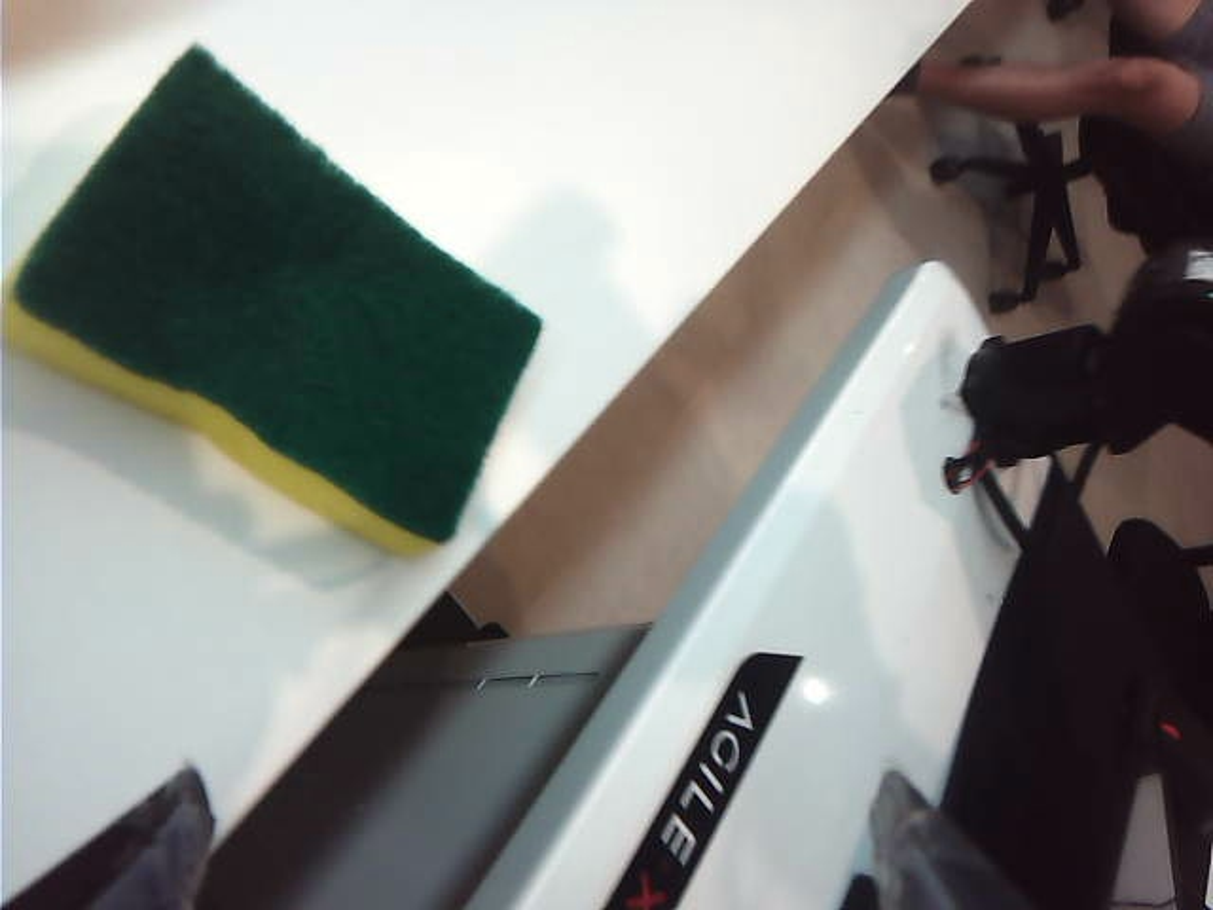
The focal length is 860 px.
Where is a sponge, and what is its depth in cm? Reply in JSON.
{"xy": [217, 279], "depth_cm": 18.0}
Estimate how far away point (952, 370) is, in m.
0.46
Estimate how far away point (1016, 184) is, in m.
2.35
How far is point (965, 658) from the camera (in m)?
0.43
